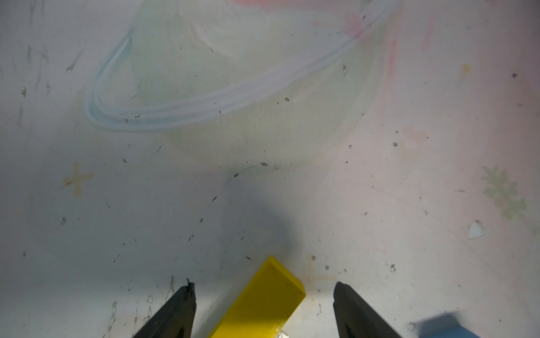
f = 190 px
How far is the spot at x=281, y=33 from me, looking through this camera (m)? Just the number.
0.143
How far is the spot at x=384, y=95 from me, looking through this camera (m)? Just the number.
0.135
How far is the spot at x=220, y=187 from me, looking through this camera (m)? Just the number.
0.136
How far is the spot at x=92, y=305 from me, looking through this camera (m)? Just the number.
0.134
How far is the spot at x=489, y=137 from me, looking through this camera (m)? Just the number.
0.129
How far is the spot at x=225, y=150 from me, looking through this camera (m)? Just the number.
0.138
